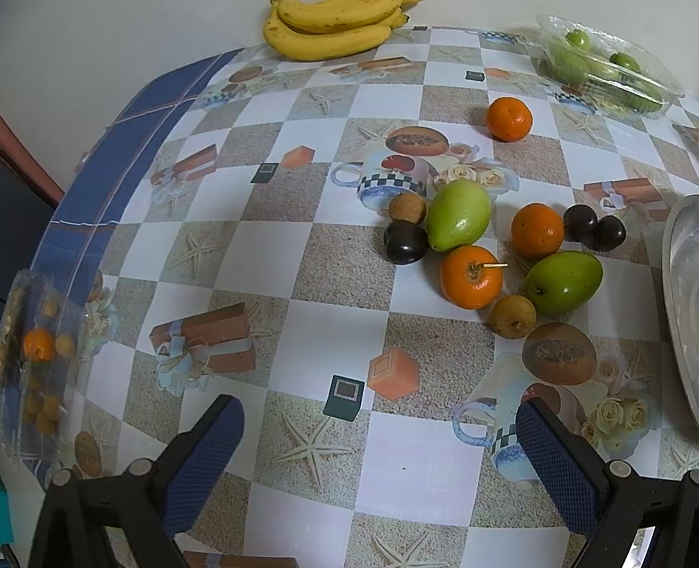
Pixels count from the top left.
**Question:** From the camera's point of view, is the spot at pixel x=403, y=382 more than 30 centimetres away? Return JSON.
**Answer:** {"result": false}

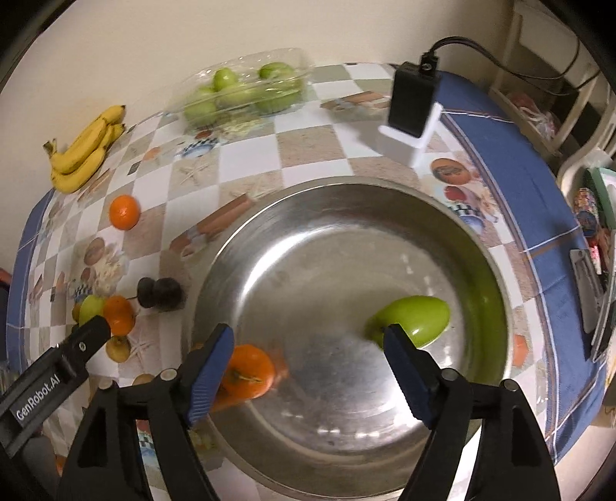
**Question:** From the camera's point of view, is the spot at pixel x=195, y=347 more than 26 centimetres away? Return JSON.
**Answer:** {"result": false}

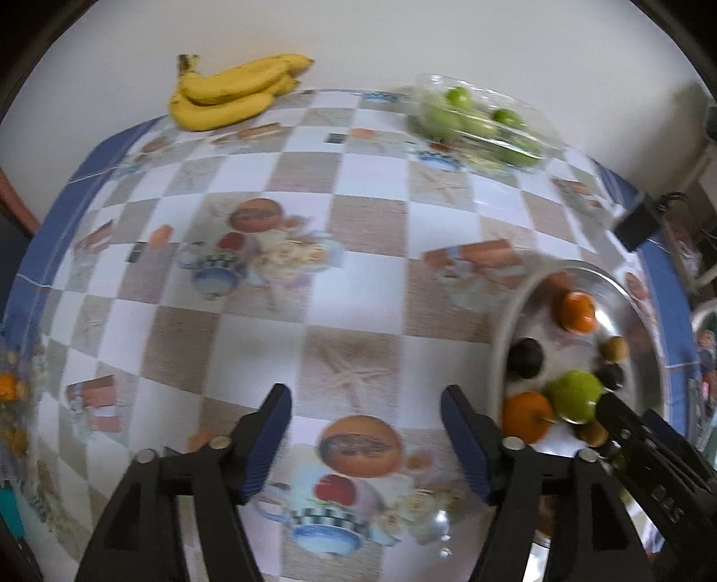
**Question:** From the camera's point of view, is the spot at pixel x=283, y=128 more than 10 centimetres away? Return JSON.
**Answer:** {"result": true}

